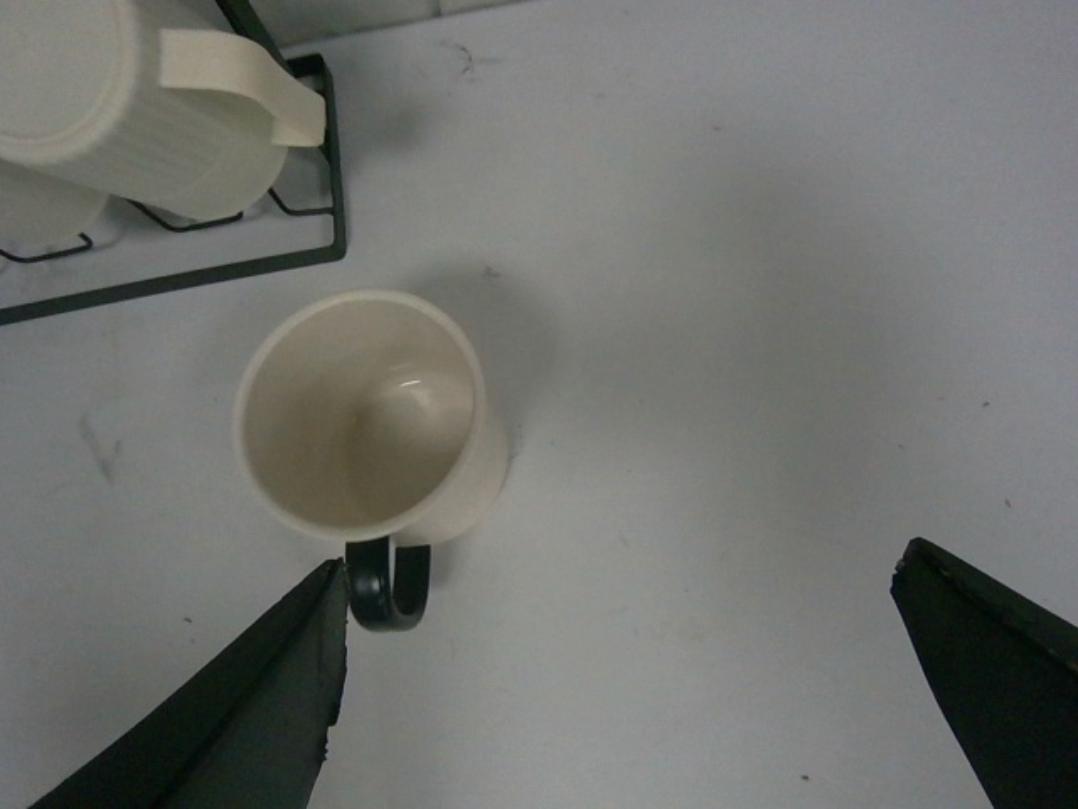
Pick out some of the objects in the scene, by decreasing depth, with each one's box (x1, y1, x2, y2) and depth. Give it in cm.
white mug: [234, 292, 509, 580], 32.3 cm
white mug: [0, 160, 108, 244], 25.7 cm
white mug: [0, 0, 325, 219], 21.0 cm

